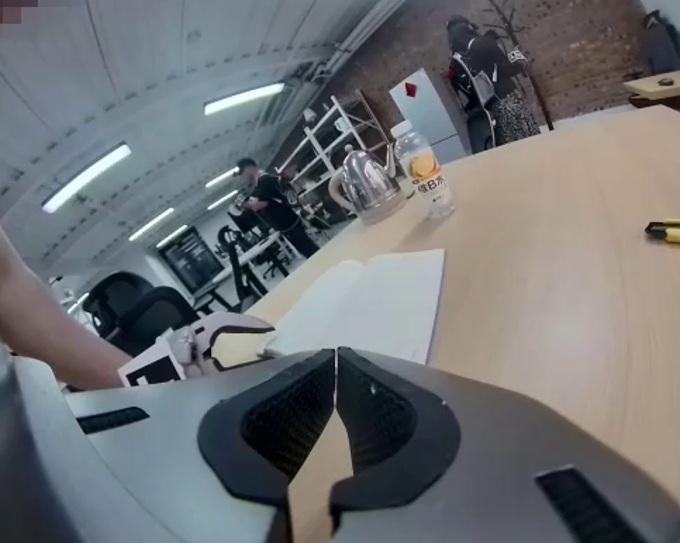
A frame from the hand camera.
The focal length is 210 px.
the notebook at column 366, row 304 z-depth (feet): 1.0
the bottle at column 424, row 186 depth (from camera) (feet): 1.2
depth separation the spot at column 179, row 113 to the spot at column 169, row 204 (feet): 6.4
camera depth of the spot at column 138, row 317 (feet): 1.6
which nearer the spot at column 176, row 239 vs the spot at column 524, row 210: spot at column 524, row 210
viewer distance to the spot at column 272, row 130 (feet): 12.5
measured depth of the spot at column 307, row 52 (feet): 6.8
